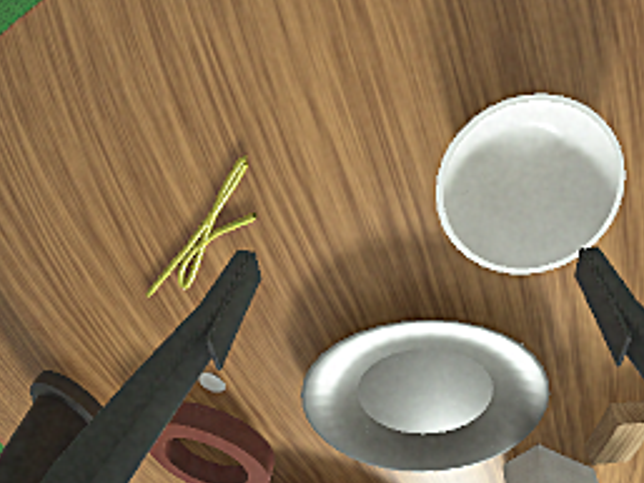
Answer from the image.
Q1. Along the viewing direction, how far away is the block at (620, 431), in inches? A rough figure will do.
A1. Looks like 10 inches.

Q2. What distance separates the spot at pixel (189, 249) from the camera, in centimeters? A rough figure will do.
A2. Looks like 26 centimeters.

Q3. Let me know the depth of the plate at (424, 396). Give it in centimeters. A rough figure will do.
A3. 29 centimeters from the camera.

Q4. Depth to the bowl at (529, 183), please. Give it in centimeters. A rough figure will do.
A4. Roughly 20 centimeters.

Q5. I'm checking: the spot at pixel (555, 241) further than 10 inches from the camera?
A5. no

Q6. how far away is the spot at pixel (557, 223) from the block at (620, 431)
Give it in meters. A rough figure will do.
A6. Roughly 0.19 meters in a straight line.

